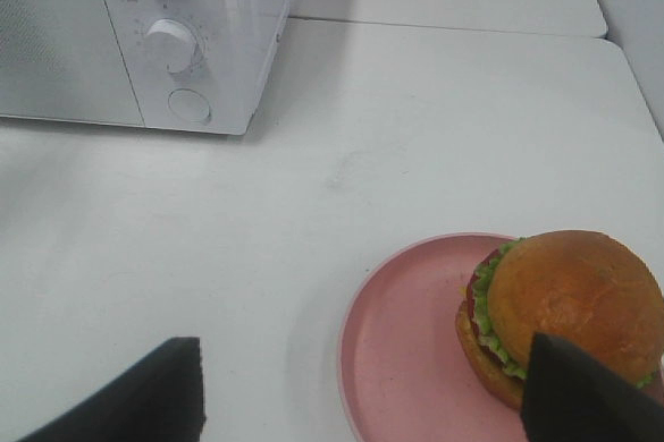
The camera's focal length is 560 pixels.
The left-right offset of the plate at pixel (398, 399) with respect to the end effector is 3 cm right.
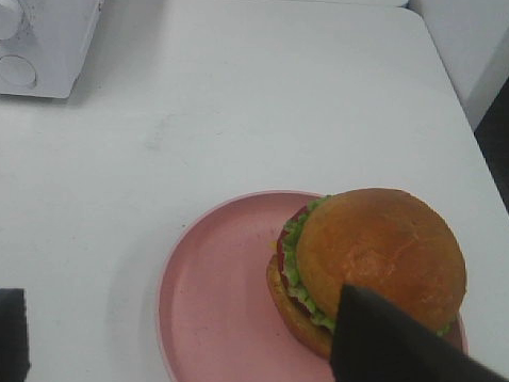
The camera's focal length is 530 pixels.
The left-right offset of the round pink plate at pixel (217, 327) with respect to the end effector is 3 cm right.
